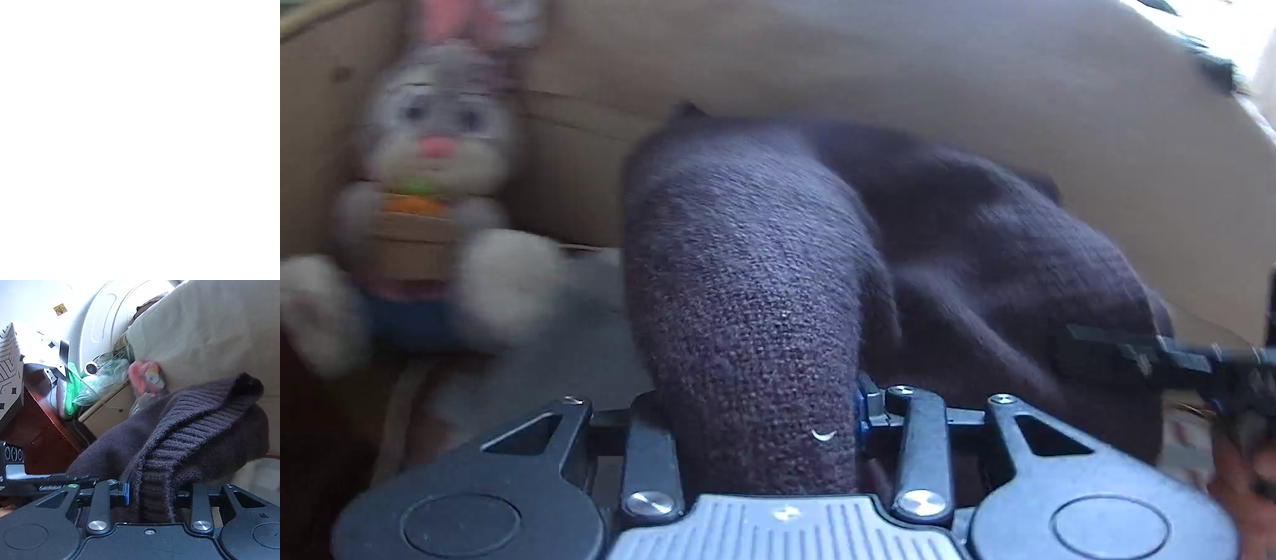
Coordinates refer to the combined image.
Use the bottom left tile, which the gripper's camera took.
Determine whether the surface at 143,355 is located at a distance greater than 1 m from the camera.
Nope.
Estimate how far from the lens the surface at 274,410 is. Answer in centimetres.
About 36.8 cm.
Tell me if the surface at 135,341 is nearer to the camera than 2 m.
Yep.
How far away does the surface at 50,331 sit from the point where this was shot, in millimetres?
About 877 mm.
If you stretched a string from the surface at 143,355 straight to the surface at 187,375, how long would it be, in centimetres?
About 24.9 cm.
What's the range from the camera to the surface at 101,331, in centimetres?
About 94.6 cm.
